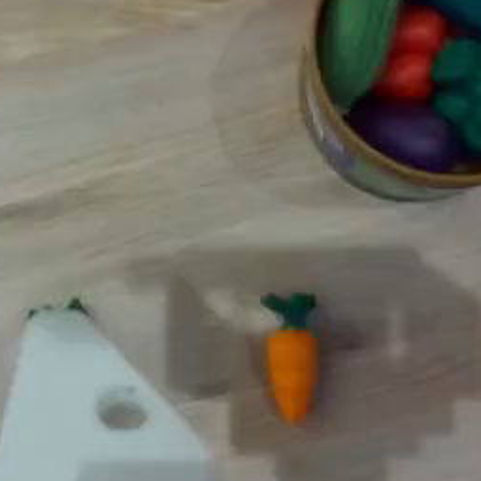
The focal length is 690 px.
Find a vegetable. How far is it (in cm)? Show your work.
Position in the image: (293, 361)
Opposite edges: (289, 297), (292, 423)
Size in pixels = sqrt((292 - 289)**2 + (423 - 297)**2) = 126 px
Real size ~ 7.8 cm
Depth = focal length * real size / size in pixels = 690 * 7.8 / 126 = 42.7 cm
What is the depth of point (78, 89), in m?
0.47
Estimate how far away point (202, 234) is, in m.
0.45
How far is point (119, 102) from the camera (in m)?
0.47
